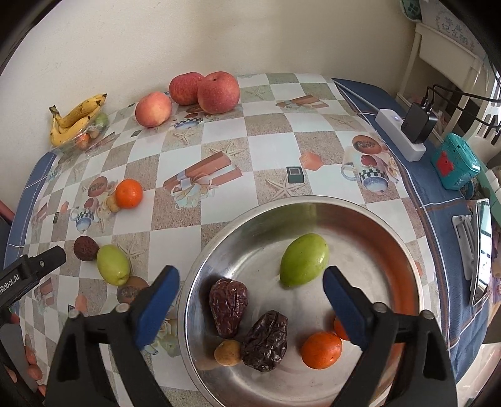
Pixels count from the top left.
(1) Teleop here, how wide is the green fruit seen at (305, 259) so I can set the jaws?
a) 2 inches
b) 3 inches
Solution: a
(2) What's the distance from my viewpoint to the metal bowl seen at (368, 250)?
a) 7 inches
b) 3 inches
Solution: a
